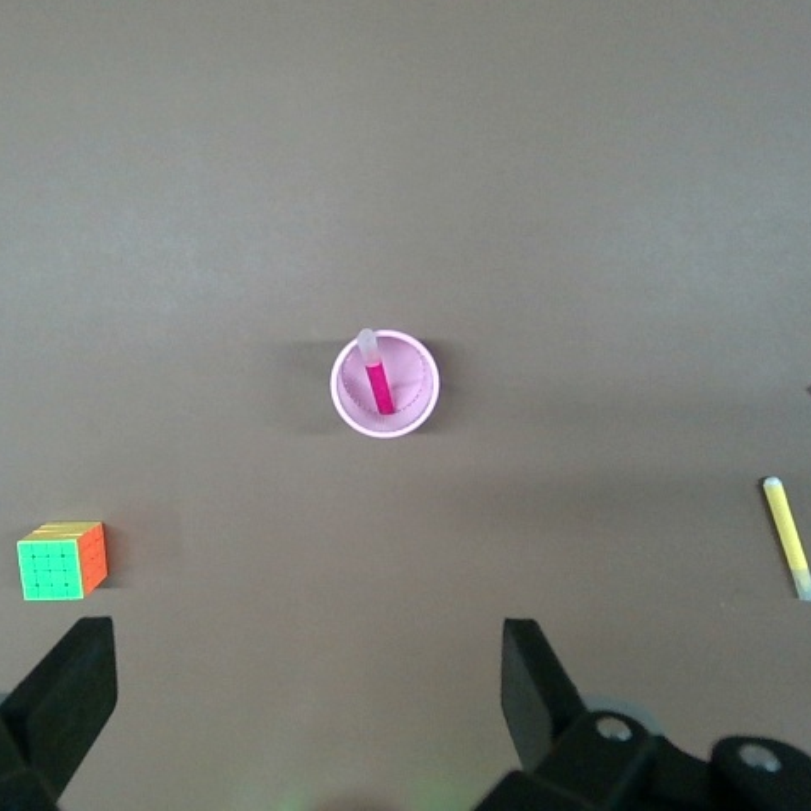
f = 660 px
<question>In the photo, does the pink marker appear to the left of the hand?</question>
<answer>no</answer>
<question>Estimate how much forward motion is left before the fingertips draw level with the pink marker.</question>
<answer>About 14.7 inches along the axis.</answer>
